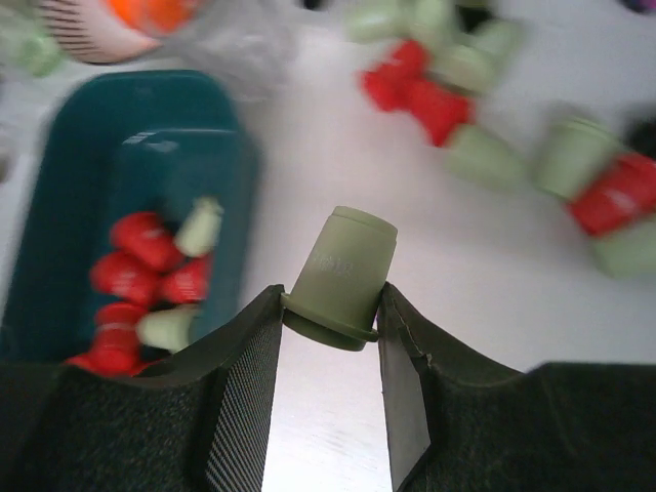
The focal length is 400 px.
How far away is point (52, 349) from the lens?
12.09 inches

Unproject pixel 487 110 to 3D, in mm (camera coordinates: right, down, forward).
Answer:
(104, -92, 267)

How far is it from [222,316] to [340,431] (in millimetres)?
107

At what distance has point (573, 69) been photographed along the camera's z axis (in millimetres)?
256

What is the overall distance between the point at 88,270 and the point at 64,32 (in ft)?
0.71

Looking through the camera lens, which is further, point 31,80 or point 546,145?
point 31,80

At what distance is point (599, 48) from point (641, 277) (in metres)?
0.15

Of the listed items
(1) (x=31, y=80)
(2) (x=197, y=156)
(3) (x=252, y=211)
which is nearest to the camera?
(3) (x=252, y=211)

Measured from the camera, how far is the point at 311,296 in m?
0.12

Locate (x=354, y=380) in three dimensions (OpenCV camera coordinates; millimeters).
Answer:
(15, 87, 264)

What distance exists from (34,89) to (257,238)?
0.30 meters

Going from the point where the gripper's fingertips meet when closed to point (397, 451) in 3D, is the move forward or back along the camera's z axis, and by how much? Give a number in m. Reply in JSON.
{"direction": "back", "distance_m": 0.053}

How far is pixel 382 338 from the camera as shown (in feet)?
0.39

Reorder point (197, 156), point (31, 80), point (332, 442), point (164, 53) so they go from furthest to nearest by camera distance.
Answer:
point (31, 80), point (164, 53), point (197, 156), point (332, 442)

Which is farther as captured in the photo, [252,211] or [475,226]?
[252,211]

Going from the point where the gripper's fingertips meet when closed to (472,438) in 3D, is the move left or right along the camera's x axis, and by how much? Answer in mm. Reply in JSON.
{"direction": "right", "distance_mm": 24}

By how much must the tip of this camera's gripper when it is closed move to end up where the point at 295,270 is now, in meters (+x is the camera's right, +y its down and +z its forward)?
(-0.020, -0.003, 0.139)

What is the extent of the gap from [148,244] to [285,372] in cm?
13.6

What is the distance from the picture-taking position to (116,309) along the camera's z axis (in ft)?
0.95

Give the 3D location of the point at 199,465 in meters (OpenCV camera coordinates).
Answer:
(-0.021, 0.034, 0.062)

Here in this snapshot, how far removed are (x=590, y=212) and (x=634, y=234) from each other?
0.02 meters

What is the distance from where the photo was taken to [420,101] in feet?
0.83

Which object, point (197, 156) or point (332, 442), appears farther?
point (197, 156)

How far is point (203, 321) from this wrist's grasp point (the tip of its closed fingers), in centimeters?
10.9

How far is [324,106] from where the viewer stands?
302 mm

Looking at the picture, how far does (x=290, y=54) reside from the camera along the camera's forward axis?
1.039 ft

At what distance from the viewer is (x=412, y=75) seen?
0.26 meters
